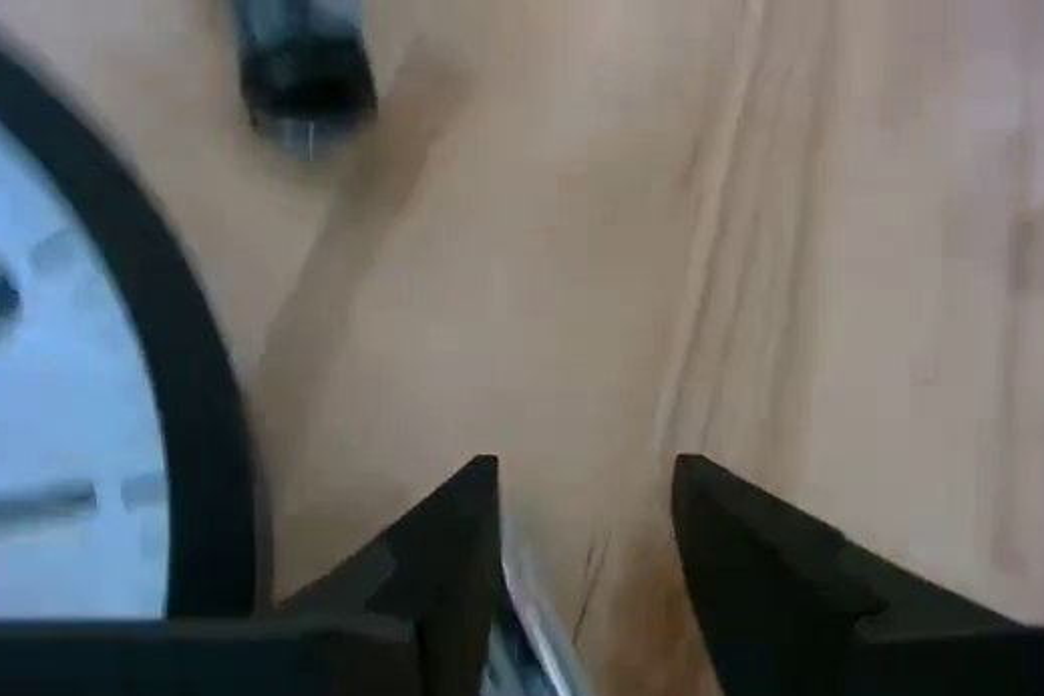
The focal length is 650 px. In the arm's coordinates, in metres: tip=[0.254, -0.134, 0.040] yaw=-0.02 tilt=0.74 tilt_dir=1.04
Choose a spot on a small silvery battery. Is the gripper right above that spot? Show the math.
Small silvery battery: at (538, 628)
Going straight down, the gripper lands at: (502, 500)
Gap right in the picture ≈ 0.009 m
Gap up in the picture ≈ -0.027 m
Picture right, in the arm's axes = (cos(yaw), sin(yaw)) = (cos(-0.02), sin(-0.02)) = (1.000, -0.020)
Picture up, in the arm's axes = (-sin(yaw), cos(yaw)) = (0.020, 1.000)
Move = gap right × picture right + gap up × picture up = 0.009 × (1.000, -0.020) + (-0.027) × (0.020, 1.000) = (0.008, -0.027) m
Target = tip + move = (0.254, -0.134) + (0.008, -0.027) = (0.262, -0.161) m
Distance to move = √(0.008² + (-0.027)²) = 0.028 m
Lined up (within 0.02 m)? 0.028 ≥ 0.02, so no
